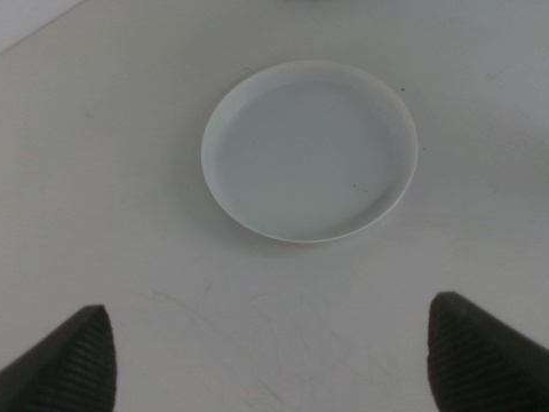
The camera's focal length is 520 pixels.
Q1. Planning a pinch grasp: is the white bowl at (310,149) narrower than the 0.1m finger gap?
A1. no

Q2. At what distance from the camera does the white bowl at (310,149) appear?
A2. Roughly 0.477m.

